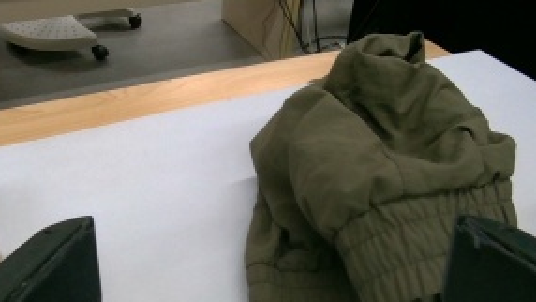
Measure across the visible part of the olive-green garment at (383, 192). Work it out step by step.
Actual size ~ 16.4 cm
Opposite edges: (259, 186), (509, 199)
Size in pixels = sqrt((509 - 259)**2 + (199 - 186)**2) = 250 px
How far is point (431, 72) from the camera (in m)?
0.25
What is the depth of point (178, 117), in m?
0.42
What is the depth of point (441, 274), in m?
0.18
